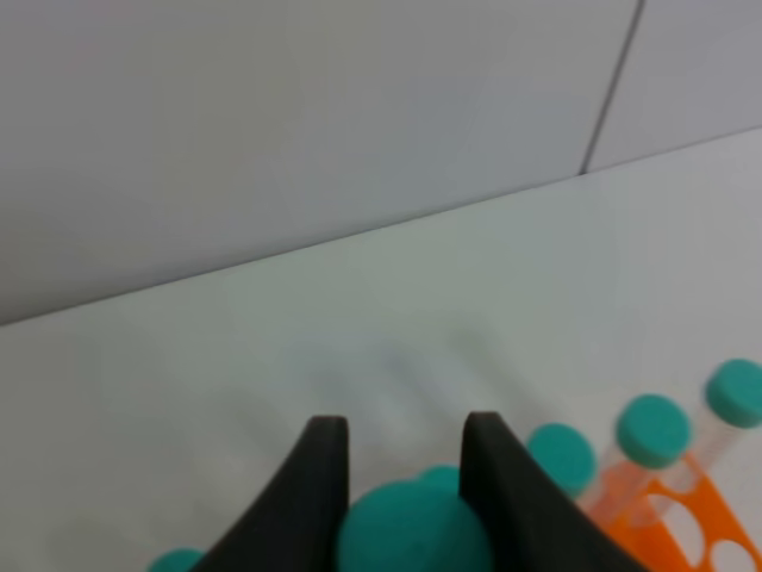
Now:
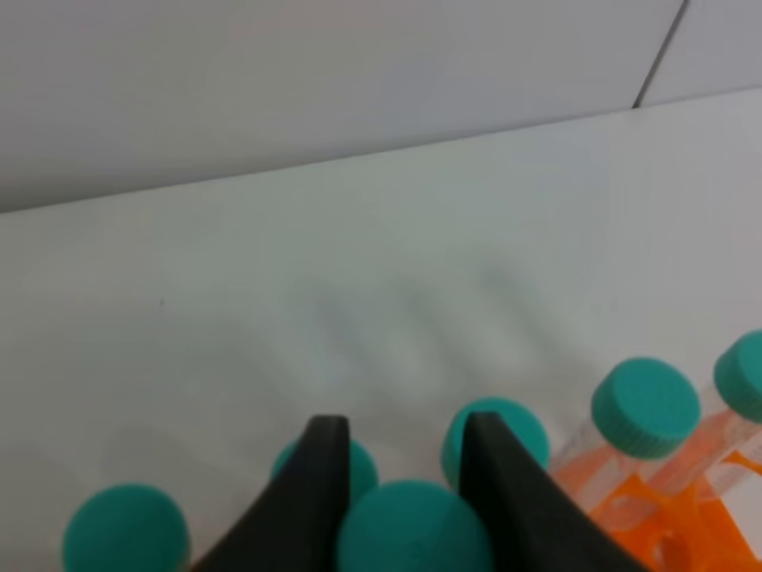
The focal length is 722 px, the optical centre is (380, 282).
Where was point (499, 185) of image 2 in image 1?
[463, 257]
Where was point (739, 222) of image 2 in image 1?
[675, 275]
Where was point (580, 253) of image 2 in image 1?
[535, 314]
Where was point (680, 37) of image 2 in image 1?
[612, 117]
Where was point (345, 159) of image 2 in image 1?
[329, 243]
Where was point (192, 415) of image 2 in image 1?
[209, 483]
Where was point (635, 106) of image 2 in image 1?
[581, 173]
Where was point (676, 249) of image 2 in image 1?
[619, 305]
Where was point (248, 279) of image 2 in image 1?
[250, 359]
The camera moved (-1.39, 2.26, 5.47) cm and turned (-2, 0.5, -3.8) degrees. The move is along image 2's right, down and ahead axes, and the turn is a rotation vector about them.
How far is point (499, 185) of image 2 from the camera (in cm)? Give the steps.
Match in image 1: (463, 257)
Lens distortion: small
Corrected for the turn = (463, 257) rotated by (2, -0.5, 3.8) degrees = (459, 237)
Parallax in y = 237 - 185 = 52 px
Pixels from centre = 237 - 282 = -45 px
Depth = (focal length × move down - pixels from centre × move ahead) / parallax = (722 × 2.26 - (-45) × 5.47) / 52 = (1631.72 - (-246.15)) / 52 = 1877.87 / 52 = 36.1 cm
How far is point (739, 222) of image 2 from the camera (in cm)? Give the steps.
Match in image 1: (675, 275)
Lens distortion: small
Corrected for the turn = (675, 275) rotated by (2, -0.5, 3.8) degrees = (668, 269)
Parallax in x = 668 - 739 = -71 px
Pixels from centre = 668 - 380 = 288 px
Depth = (focal length × move right - pixels from centre × move ahead) / parallax = (722 × (-1.39) - 288 × 5.47) / (-71) = (-1003.58 - 1575.36) / (-71) = -2578.94 / (-71) = 36.3 cm
